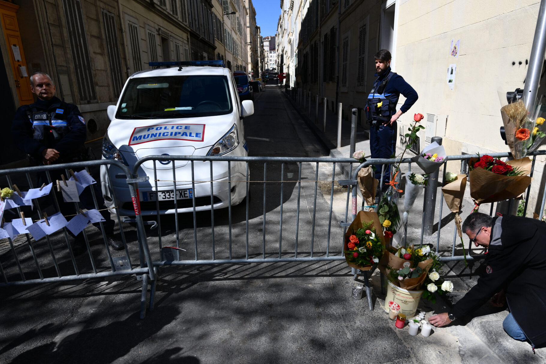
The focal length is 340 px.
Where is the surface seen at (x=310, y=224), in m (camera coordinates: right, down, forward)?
(0.49, 0.54, 4.39)

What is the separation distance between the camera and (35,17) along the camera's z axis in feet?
26.4

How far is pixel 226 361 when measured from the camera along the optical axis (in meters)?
2.27

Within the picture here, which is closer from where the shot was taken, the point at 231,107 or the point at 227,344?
the point at 227,344

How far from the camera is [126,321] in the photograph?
2671mm

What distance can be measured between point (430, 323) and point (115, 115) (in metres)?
4.52

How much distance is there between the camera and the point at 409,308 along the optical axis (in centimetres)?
260

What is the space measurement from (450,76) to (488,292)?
4.92 meters

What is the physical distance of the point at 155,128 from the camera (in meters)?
4.26

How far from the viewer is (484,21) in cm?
513

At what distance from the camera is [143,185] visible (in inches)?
149

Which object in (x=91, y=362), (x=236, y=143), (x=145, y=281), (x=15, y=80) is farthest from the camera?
(x=15, y=80)

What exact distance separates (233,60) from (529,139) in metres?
48.2

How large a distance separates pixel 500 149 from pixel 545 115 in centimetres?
242

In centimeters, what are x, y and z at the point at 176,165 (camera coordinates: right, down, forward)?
(-109, -18, 385)

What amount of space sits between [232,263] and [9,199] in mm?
1857

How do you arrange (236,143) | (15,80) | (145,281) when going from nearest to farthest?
1. (145,281)
2. (236,143)
3. (15,80)

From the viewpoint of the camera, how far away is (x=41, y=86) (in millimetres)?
3525

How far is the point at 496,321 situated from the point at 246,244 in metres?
2.18

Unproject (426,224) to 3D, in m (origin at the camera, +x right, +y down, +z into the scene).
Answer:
(1.77, 0.49, 3.95)

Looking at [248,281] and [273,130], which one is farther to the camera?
[273,130]

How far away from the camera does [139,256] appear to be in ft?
11.1

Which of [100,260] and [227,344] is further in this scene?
[100,260]
